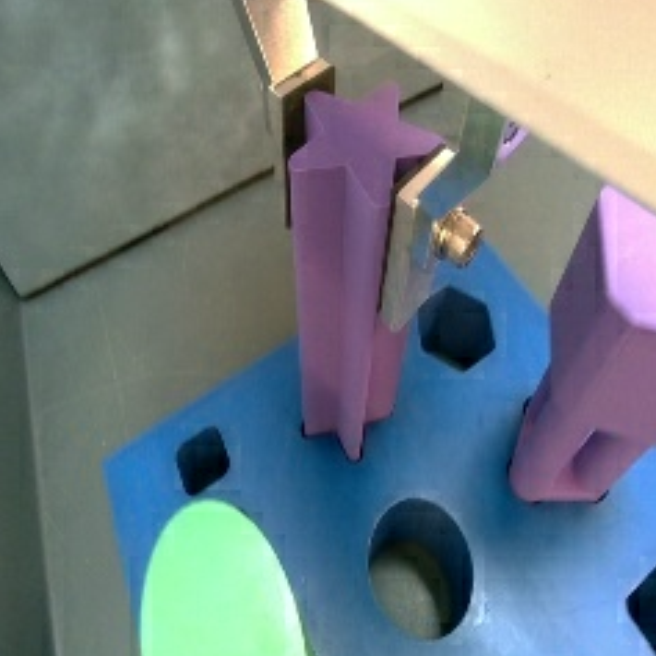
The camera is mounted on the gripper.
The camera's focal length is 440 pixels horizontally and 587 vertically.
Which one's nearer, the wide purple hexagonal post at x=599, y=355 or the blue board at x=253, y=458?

The wide purple hexagonal post, by the look of it.

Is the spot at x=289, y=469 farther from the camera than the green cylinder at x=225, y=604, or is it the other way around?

Farther: the spot at x=289, y=469

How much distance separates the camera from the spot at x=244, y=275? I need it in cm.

32.7cm.

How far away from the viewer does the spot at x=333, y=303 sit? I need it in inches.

The depth is 5.7in.

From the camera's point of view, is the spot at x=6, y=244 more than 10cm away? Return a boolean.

true

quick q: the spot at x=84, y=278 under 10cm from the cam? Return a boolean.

false

